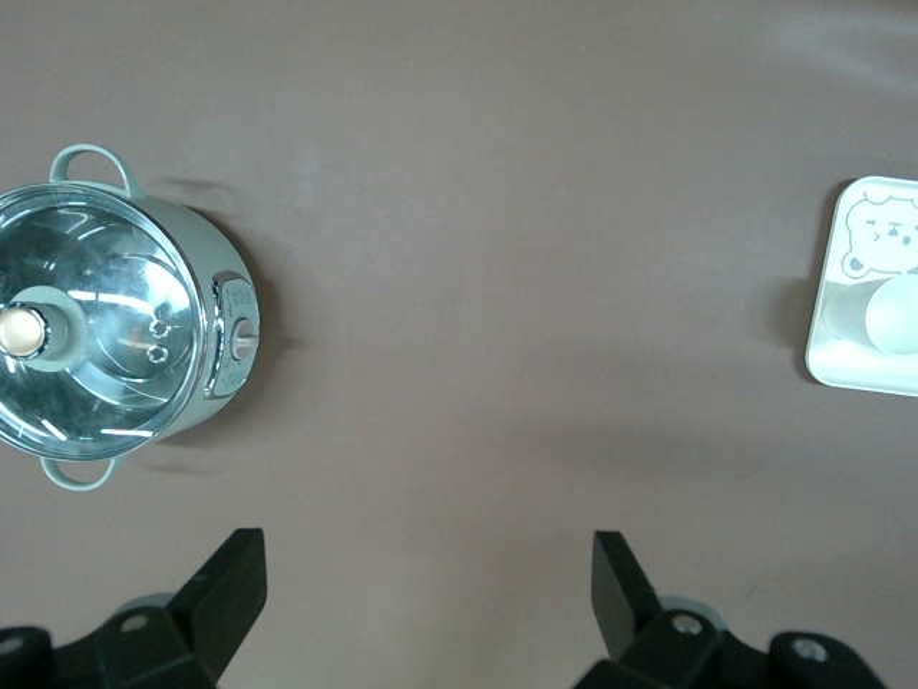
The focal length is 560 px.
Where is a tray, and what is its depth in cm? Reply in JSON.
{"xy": [831, 361], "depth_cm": 58.5}
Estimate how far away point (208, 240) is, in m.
0.53
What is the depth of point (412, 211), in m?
0.59
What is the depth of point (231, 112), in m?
0.59
